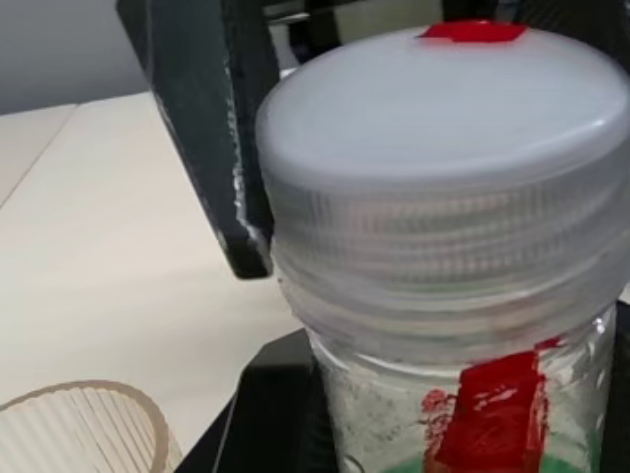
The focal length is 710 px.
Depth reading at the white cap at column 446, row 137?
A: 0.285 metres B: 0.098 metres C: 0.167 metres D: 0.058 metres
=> D
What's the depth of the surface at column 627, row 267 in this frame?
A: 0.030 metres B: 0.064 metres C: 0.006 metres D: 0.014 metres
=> B
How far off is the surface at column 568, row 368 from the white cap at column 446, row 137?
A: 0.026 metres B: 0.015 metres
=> A
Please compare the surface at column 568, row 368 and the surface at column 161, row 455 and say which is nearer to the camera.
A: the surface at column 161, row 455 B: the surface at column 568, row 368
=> B
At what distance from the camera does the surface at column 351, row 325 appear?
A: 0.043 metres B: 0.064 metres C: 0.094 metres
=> B
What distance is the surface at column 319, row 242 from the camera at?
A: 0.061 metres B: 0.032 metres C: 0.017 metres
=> A
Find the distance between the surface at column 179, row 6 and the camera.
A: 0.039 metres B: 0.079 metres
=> B
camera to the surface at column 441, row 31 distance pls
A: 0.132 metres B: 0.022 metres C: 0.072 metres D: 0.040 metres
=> C
